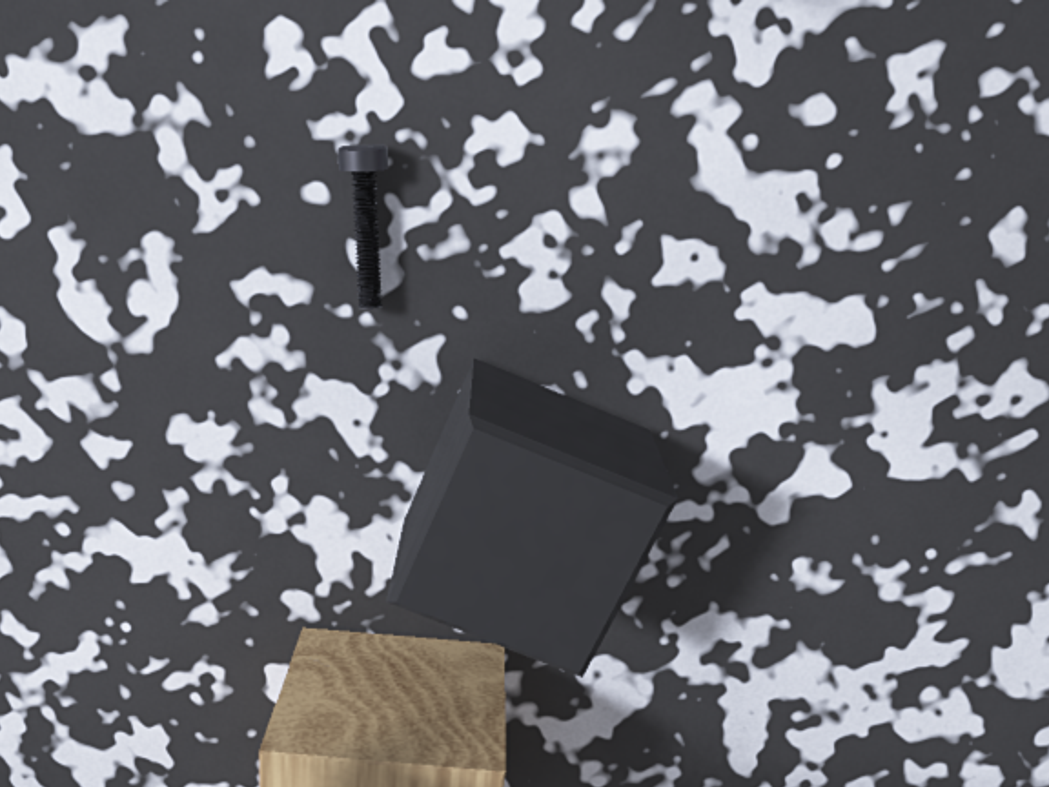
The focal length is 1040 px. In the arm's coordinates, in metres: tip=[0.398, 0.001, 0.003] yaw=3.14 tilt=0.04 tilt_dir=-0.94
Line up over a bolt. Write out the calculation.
Bolt: pixel (365, 215)
Going straight down, the gripper lands at: (551, 664)
Gap right in the picture ≈ -0.028 m
Gap up in the picture ≈ 0.063 m
Picture right, in the arm's axes = (cos(yaw), sin(yaw)) = (cos(3.14), sin(3.14)) = (-1.000, 0.002)
Picture up, in the arm's axes = (-sin(yaw), cos(yaw)) = (-0.002, -1.000)
Move = gap right * picture right + gap up * picture up = -0.028 * (-1.000, 0.002) + 0.063 * (-0.002, -1.000) = (0.028, -0.063) m
New position = tip + move = (0.398, 0.001) + (0.028, -0.063) = (0.426, -0.062) m
Distance to move = sqrt(0.028^2 + (-0.063)^2) = 0.069 m
Already lined up (within 0.02 m)? 0.069 >= 0.02, so no
